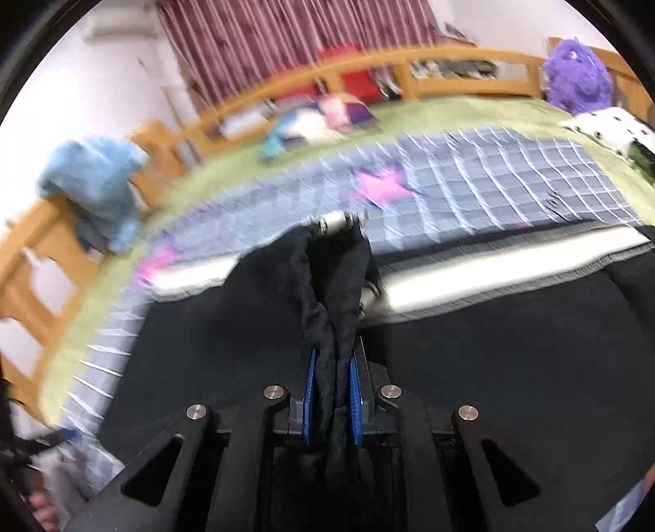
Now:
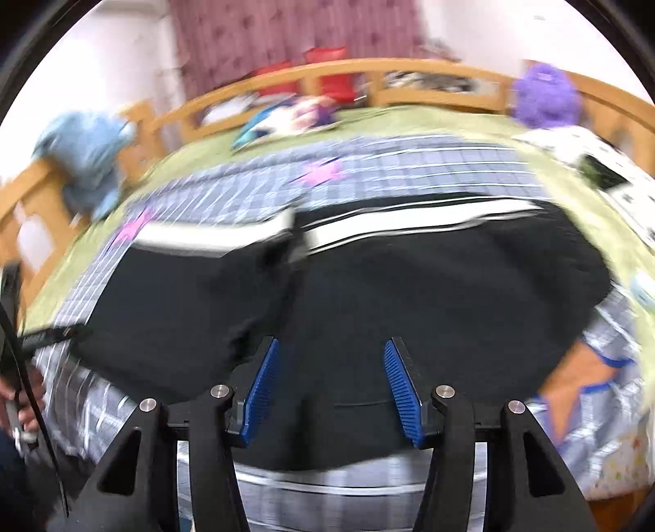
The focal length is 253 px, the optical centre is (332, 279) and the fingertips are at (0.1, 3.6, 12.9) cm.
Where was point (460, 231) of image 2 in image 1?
[583, 280]
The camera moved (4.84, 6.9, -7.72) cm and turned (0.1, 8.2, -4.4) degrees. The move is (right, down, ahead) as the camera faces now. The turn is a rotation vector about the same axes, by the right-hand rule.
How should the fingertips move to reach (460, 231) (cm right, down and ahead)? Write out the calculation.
In image 1: (583, 280)
Lens distortion: too large to triangulate
Depth ≈ 23.6 cm
Right of the camera ≈ 13.4 cm
Down from the camera ≈ -4.9 cm
Offset = (right, down, depth) - fingertips = (13.4, -4.9, 23.6) - (0.1, 3.6, 12.9) = (13.3, -8.5, 10.7) cm
Between the fingers? no
